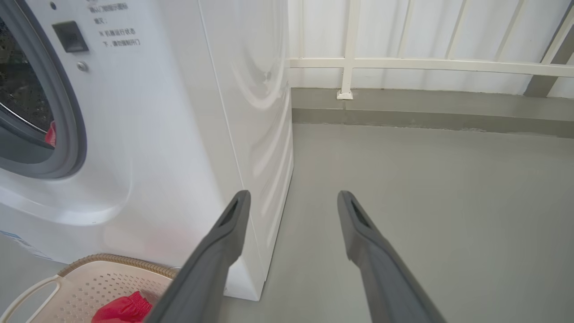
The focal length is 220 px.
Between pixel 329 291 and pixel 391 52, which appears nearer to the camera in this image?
pixel 329 291

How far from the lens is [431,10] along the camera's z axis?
2.585 feet

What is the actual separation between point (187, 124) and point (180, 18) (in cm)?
7.2

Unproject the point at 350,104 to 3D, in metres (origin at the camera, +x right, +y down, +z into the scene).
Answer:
(0.278, -0.238, 0.939)

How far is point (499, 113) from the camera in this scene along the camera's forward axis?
81.0 centimetres

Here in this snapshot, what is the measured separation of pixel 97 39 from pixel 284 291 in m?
0.473

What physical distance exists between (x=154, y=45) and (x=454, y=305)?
0.592m

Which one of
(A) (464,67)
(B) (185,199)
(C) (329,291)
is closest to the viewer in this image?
(B) (185,199)

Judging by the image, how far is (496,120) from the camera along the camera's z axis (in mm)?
808

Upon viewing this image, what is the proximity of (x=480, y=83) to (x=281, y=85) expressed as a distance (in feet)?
3.301

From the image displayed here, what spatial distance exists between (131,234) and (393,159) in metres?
0.744

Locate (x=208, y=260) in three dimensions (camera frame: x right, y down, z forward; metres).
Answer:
(-0.023, 0.031, 0.066)

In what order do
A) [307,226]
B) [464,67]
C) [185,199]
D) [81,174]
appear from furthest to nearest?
[464,67] > [307,226] > [81,174] > [185,199]

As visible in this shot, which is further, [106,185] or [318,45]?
[318,45]

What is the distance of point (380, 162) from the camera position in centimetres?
73.6

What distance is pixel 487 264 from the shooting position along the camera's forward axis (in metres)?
0.447

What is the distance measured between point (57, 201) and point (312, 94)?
91.8 cm

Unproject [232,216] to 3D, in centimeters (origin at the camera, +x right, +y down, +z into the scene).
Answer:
(-2.1, 2.2, 8.5)

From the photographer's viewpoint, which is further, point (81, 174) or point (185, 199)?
point (81, 174)

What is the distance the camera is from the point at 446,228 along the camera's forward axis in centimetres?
52.5

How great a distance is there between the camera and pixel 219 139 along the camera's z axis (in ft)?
0.677

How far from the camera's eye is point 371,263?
0.219 feet

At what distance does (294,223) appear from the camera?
0.561 metres
